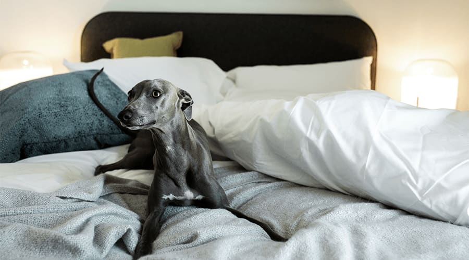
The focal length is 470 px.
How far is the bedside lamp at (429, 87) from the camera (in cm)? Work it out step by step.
Endpoints: (400, 84), (458, 84)
True size ≈ 33.9 cm
Size in the image = 458 − 400 = 58 px
Depth = focal length × true size ÷ size in the image = 470 × 33.9 ÷ 58 = 274.7 cm
